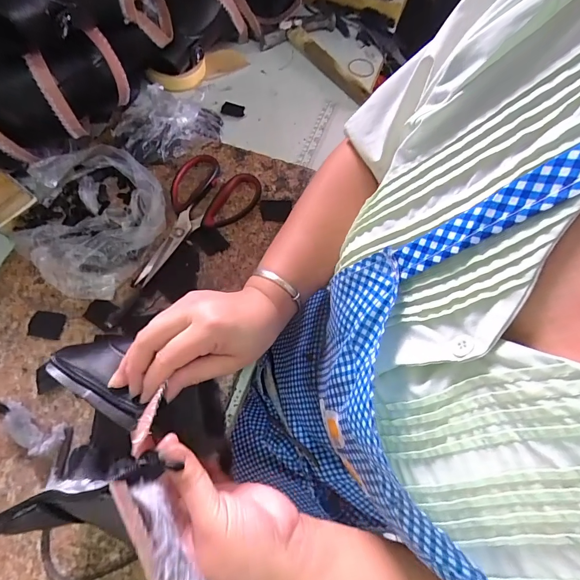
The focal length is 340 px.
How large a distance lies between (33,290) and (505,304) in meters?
0.447

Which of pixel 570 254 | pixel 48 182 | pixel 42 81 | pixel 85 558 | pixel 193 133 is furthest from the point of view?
pixel 193 133

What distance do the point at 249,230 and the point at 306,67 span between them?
345 mm

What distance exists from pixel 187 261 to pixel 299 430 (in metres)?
0.239

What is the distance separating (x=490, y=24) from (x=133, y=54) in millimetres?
437

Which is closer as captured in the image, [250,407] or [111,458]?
[111,458]

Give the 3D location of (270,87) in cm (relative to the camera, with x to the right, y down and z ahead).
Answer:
(-3.1, -33.2, 56.5)

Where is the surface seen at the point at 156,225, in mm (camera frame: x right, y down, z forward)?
(-149, -72, 382)

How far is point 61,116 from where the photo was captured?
395 mm

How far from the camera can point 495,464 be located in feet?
0.548

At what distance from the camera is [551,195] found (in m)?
0.161

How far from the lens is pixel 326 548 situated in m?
0.231

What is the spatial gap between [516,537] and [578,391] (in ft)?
0.242

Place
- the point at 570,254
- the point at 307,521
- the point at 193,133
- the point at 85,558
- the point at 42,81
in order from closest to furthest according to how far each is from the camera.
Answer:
the point at 570,254, the point at 307,521, the point at 85,558, the point at 42,81, the point at 193,133

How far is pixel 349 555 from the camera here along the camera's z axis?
234mm

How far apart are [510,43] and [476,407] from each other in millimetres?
192

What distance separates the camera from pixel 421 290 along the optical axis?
0.679 feet

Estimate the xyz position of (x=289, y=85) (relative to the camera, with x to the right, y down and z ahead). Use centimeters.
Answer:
(-0.1, -33.5, 56.4)

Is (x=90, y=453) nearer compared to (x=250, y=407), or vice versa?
(x=90, y=453)

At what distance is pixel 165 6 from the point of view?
46.8 centimetres

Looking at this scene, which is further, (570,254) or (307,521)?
(307,521)

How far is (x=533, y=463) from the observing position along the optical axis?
15.6 centimetres

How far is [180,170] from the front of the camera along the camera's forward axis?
17.23 inches
